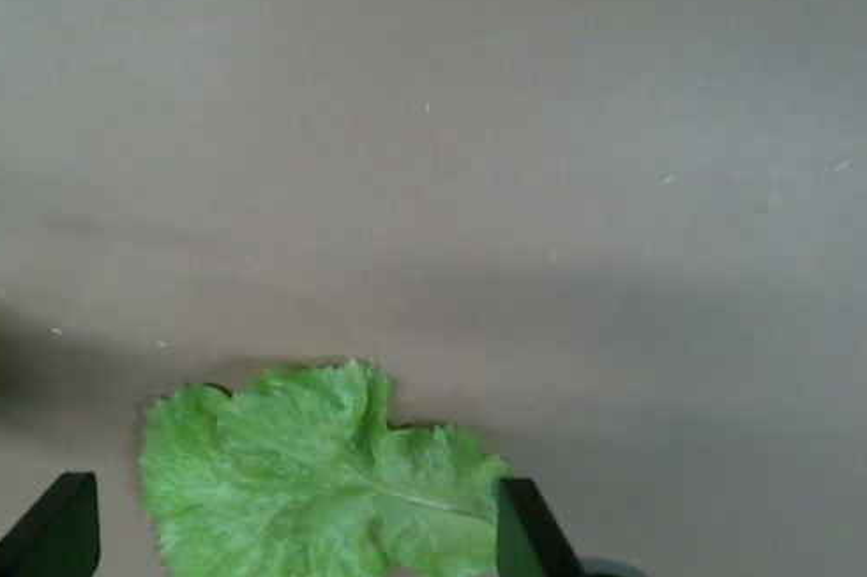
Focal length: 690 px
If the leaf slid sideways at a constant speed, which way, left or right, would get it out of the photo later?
Right.
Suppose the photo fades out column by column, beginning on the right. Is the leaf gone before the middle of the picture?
No.
